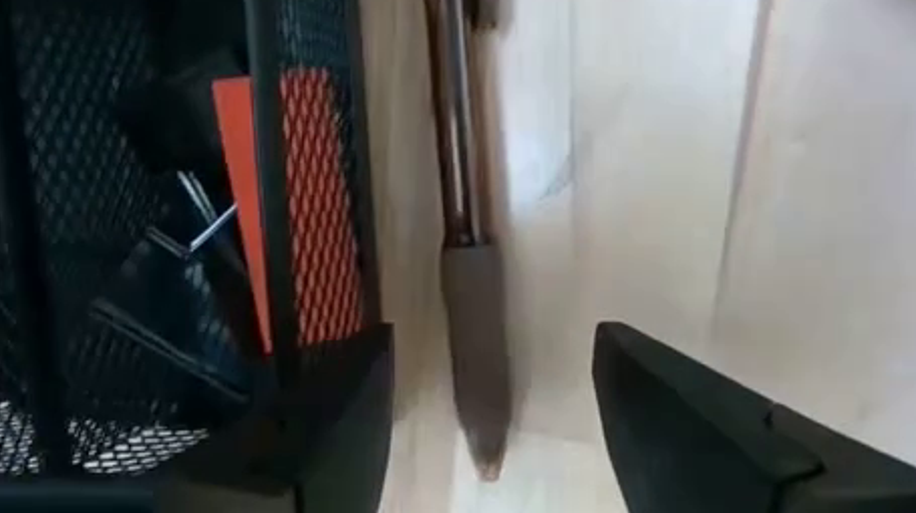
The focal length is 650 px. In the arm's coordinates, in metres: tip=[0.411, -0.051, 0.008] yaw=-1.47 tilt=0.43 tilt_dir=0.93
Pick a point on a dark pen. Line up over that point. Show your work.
Dark pen: at (466, 276)
Going straight down, the gripper lands at: (513, 342)
Offset right in the picture ≈ -0.008 m
Offset up in the picture ≈ 0.012 m
Picture right, in the arm's axes = (cos(yaw), sin(yaw)) = (cos(-1.47), sin(-1.47)) = (0.101, -0.995)
Picture up, in the arm's axes = (-sin(yaw), cos(yaw)) = (0.995, 0.101)
Move = offset right × picture right + offset up × picture up = -0.008 × (0.101, -0.995) + 0.012 × (0.995, 0.101) = (0.011, 0.009) m
Target = tip + move = (0.411, -0.051) + (0.011, 0.009) = (0.422, -0.042) m
Length of the move = √(0.011² + 0.009²) = 0.014 m
Lined up before the move (within 0.02 m)? 0.014 < 0.02, so yes
